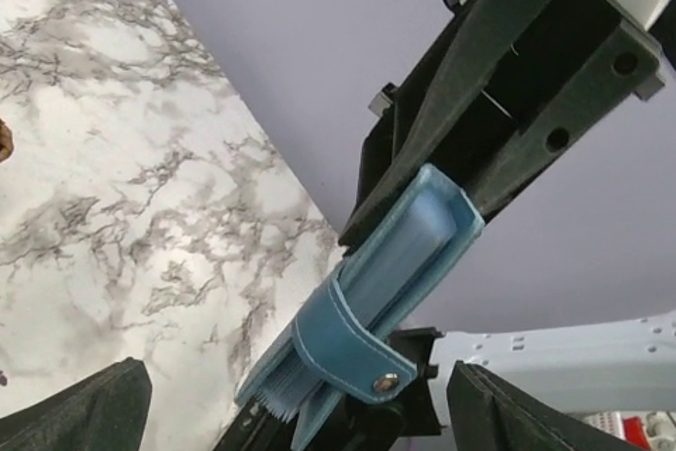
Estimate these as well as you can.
whats the distance to the strap at (352, 350) from the gripper fingers
Give it in cm.
2.7 centimeters.
